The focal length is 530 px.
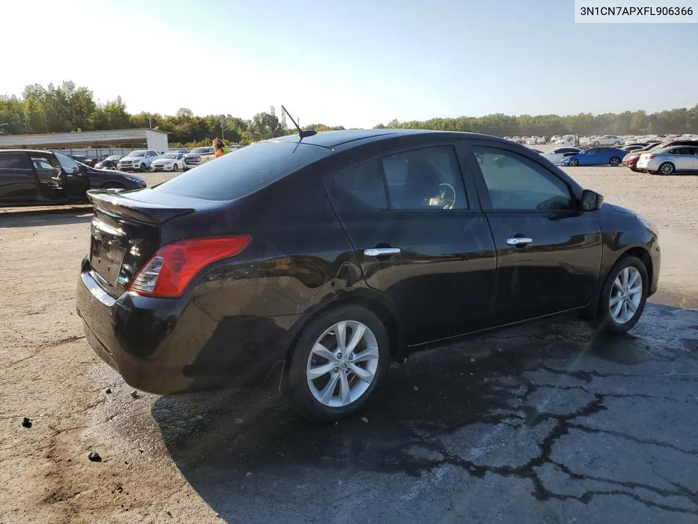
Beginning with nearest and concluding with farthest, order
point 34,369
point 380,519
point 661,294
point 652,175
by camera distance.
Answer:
point 380,519 < point 34,369 < point 661,294 < point 652,175

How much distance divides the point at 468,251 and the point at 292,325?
1319 mm

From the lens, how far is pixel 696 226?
10378 mm

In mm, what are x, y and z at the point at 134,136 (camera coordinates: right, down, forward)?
(-31877, -18624, 78989)

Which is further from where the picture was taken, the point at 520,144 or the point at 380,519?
the point at 520,144

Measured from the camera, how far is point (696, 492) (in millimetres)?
2548

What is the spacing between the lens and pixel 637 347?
4437 millimetres

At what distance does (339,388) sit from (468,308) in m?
1.05

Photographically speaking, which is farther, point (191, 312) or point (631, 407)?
point (631, 407)

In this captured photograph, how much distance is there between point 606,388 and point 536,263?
97 centimetres

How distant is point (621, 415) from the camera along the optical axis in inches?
129

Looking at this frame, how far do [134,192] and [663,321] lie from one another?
4.80 metres

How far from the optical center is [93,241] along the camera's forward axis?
3.34 metres

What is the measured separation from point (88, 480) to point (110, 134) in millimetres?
86633

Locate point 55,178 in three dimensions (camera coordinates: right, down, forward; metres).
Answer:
(-7.07, -2.00, 12.81)

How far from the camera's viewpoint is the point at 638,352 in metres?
4.32

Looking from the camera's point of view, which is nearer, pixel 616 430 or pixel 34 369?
pixel 616 430

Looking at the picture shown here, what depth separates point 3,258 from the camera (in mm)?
7808

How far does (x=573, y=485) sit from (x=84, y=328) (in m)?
2.89

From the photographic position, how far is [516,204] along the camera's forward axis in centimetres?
389

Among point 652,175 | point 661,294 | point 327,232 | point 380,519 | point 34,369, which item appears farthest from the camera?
point 652,175

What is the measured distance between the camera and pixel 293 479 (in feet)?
8.71

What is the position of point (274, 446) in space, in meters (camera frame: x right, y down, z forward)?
(-0.41, 1.02, 2.94)
